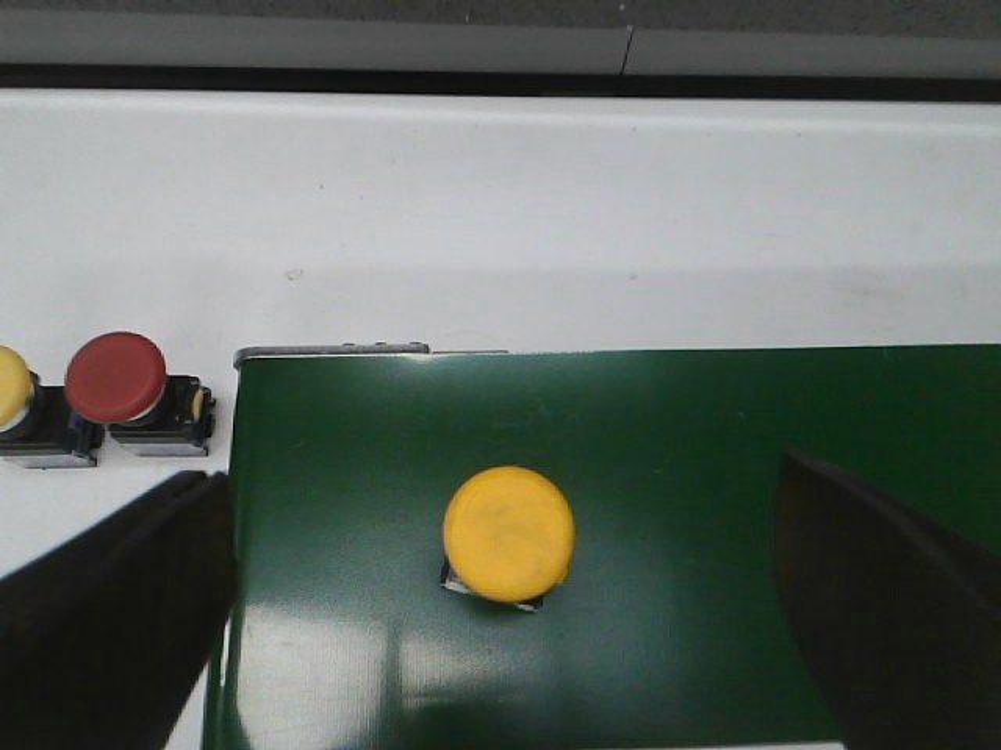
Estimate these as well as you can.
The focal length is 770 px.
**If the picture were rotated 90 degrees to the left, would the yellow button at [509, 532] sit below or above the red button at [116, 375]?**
above

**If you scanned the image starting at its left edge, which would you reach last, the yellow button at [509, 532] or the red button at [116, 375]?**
the yellow button

